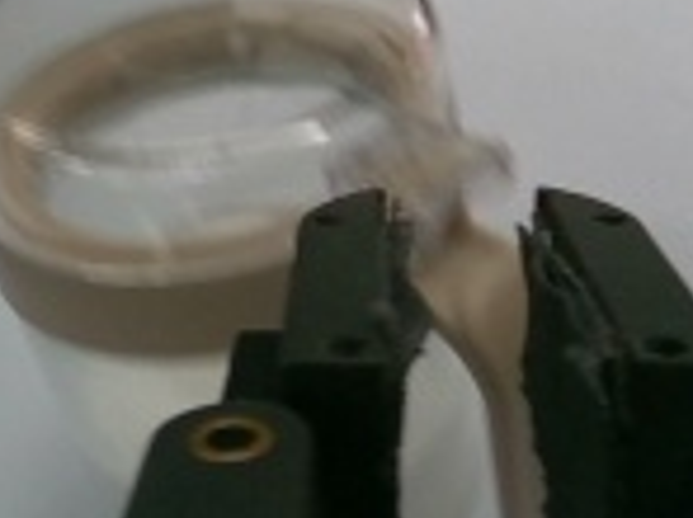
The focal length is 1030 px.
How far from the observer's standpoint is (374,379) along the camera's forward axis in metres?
0.08

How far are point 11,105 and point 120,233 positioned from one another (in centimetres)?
4.4

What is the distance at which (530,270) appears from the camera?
0.10 m

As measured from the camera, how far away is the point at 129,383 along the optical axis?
153 mm

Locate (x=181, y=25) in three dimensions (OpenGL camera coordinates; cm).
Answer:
(-3.1, 4.4, -19.0)

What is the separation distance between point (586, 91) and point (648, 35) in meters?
0.04

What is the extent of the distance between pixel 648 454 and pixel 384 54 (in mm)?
110

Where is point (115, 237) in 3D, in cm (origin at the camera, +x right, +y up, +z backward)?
(-3.2, 0.3, -14.2)

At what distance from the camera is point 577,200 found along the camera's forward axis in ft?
0.36

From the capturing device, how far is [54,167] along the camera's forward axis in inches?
6.16

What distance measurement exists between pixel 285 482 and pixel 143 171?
9.0 cm

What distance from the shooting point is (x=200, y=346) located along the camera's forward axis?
0.468ft

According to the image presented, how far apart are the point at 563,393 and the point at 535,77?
25.5 centimetres

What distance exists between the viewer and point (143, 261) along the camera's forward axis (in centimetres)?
13.8

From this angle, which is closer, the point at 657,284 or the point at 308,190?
the point at 657,284

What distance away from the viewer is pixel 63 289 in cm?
14.2

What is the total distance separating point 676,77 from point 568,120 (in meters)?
0.04

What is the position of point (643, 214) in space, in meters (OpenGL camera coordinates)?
(0.080, 0.012, -0.272)

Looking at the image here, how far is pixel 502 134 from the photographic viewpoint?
1.012 ft
